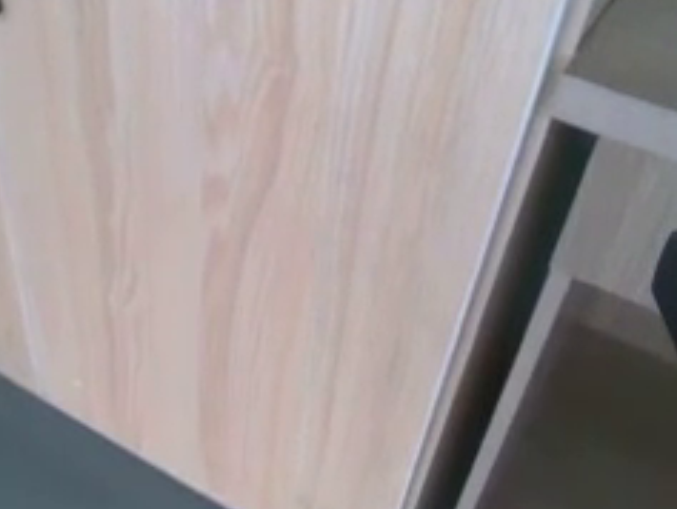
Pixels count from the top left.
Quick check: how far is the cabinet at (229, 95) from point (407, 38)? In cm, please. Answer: 14.1 cm
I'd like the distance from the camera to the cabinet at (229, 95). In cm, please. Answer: 64.2 cm
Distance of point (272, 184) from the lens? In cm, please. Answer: 67.4 cm
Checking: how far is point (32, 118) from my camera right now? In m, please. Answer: 0.748 m
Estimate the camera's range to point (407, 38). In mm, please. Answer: 559 mm
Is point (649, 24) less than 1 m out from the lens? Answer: Yes
